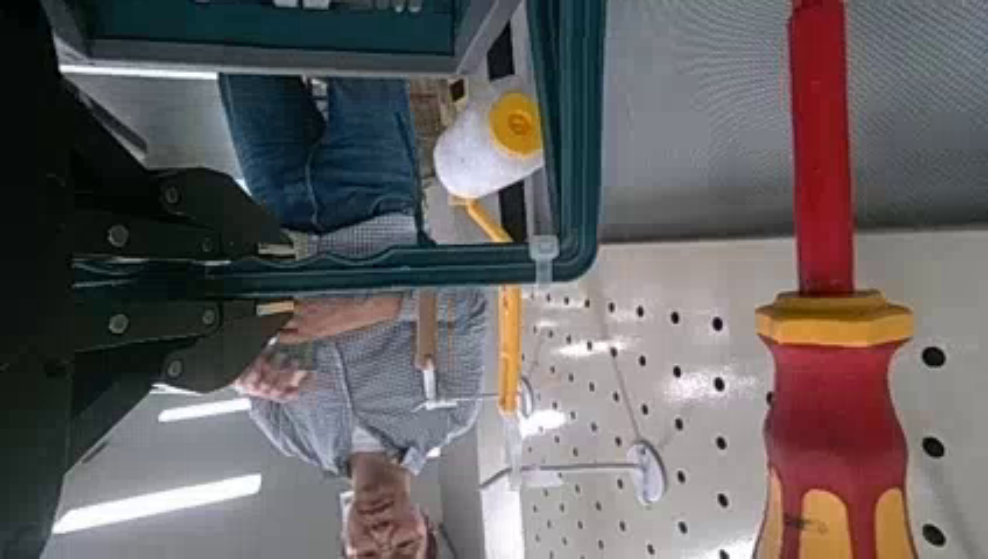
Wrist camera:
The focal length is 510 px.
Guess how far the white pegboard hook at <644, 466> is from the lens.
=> 29.9 centimetres.
